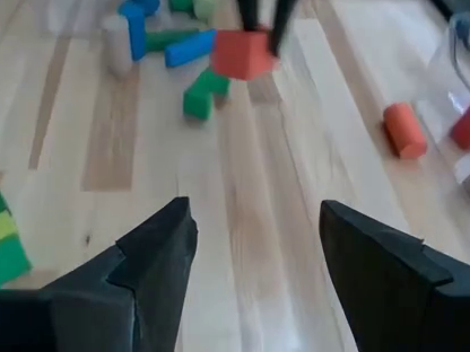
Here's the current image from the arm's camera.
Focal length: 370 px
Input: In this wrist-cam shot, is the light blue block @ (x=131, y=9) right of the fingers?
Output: no
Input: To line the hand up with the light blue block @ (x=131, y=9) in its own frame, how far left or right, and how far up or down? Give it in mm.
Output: 117 millimetres left, 61 millimetres up
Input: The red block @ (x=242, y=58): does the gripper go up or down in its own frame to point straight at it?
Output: up
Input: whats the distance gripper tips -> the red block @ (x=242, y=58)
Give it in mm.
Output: 142 millimetres
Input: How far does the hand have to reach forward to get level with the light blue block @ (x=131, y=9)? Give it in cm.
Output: 35.5 centimetres
